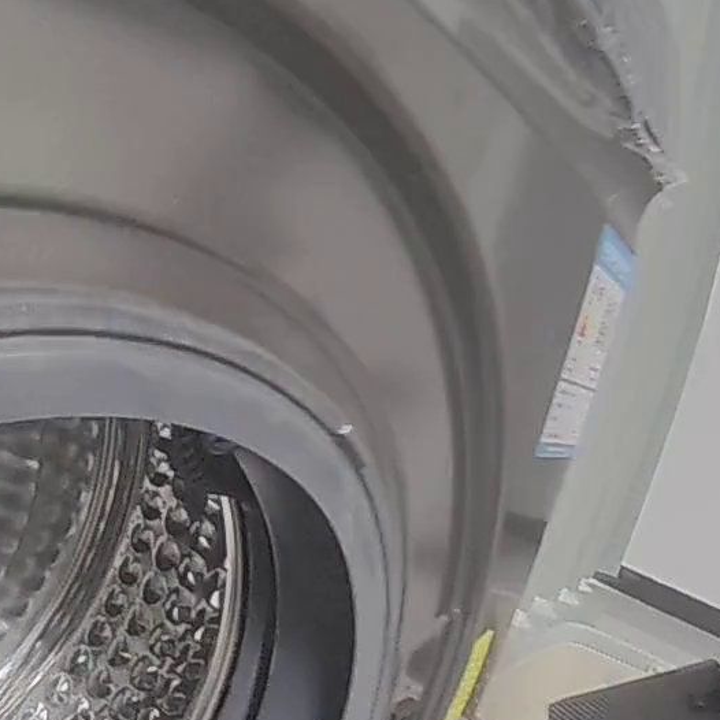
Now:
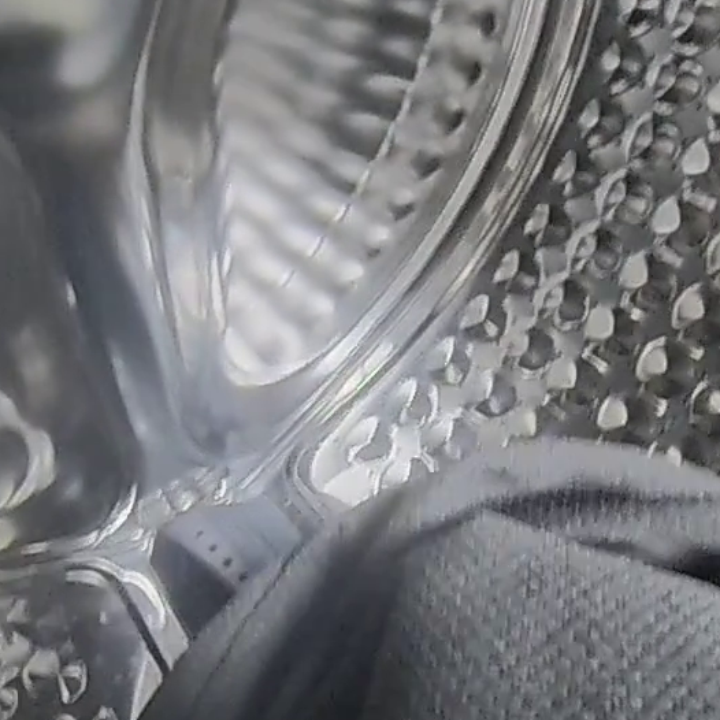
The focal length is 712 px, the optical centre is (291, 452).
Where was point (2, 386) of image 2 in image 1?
out of view
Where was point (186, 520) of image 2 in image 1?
out of view
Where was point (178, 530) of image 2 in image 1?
out of view
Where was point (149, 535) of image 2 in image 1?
out of view
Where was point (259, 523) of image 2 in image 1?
out of view
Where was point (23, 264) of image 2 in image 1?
out of view
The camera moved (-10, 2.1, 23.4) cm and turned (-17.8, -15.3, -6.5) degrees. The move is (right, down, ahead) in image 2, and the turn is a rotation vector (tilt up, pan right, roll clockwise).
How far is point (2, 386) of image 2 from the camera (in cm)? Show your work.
Same point in image 1: out of view, so can't triangulate
Estimated depth ~ 24.8 cm
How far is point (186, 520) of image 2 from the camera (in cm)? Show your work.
Same point in image 1: out of view, so can't triangulate
Estimated depth ~ 31.2 cm
